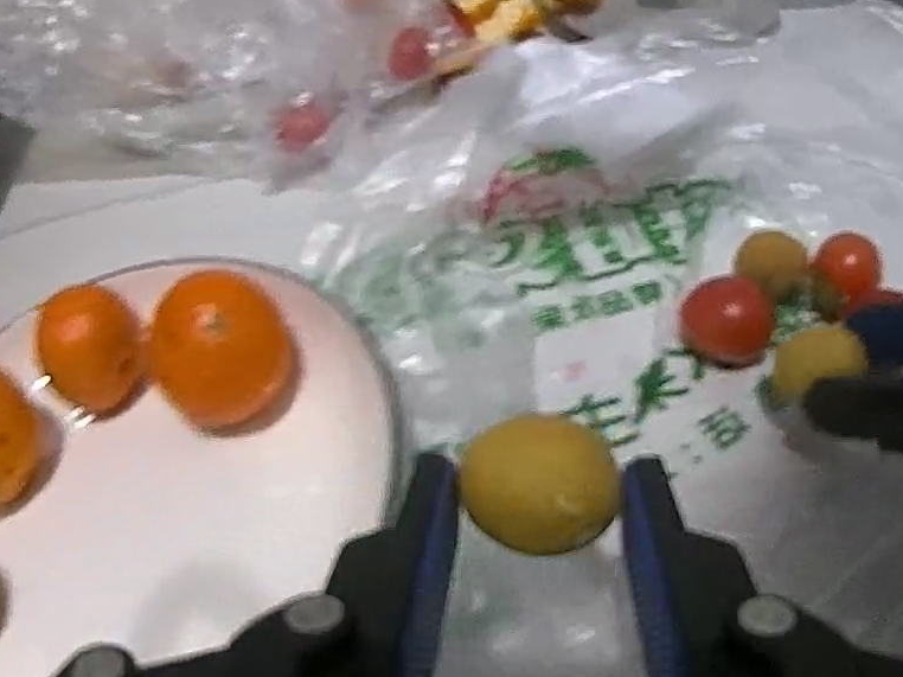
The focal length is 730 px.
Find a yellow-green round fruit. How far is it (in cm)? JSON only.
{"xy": [535, 477], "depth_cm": 11.2}
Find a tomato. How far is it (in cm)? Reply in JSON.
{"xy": [725, 317], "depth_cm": 21.4}
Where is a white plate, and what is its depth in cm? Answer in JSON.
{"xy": [159, 536], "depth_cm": 17.5}
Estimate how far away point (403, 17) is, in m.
0.347
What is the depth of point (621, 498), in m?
0.116
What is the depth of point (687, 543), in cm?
9.6
